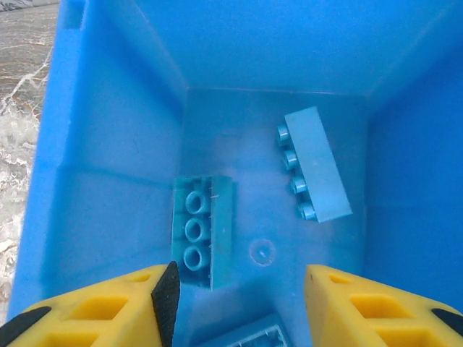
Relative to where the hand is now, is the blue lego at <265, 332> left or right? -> right
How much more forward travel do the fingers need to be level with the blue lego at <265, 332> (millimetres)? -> 37
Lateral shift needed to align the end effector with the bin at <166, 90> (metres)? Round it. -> left: 0.04
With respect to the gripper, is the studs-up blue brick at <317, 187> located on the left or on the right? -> right
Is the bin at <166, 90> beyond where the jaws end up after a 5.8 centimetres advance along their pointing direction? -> Yes
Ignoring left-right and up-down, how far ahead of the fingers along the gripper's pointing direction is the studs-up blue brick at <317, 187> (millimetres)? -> 69
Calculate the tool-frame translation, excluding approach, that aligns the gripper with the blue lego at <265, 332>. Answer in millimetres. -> right: 16 and down: 79
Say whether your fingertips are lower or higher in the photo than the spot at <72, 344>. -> Higher
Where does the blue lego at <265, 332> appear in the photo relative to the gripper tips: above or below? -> Below
